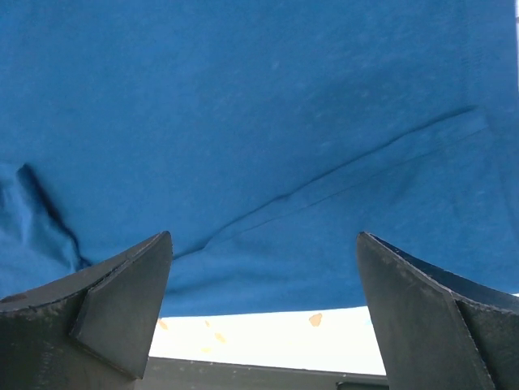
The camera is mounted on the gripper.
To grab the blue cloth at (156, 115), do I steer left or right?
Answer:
left
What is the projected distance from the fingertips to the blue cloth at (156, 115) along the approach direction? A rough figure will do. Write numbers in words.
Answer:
thirteen centimetres
